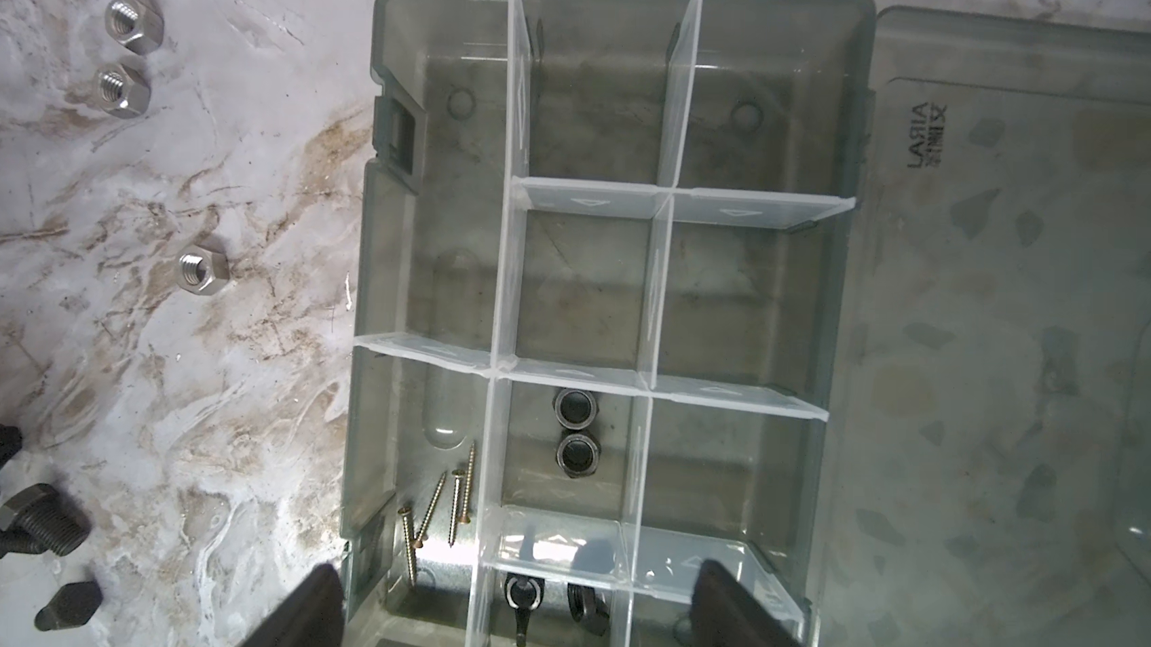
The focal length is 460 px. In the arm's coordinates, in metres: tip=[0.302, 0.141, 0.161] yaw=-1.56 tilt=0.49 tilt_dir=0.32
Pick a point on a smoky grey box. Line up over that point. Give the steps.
Smoky grey box: pixel (853, 135)
Going straight down, the gripper lands at: (558, 431)
Offset right in the picture ≈ 0.118 m
Offset up in the picture ≈ 0.121 m
Picture right, in the arm's axes = (cos(yaw), sin(yaw)) = (cos(-1.56), sin(-1.56)) = (0.011, -1.000)
Picture up, in the arm's axes = (-sin(yaw), cos(yaw)) = (1.000, 0.011)
Move = offset right · picture right + offset up · picture up = 0.118 · (0.011, -1.000) + 0.121 · (1.000, 0.011) = (0.122, -0.117) m
New position = tip + move = (0.302, 0.141) + (0.122, -0.117) = (0.424, 0.024) m
Distance to move = √(0.122² + (-0.117)²) = 0.169 m
Lined up before moving (within 0.02 m)? 0.169 ≥ 0.02, so no
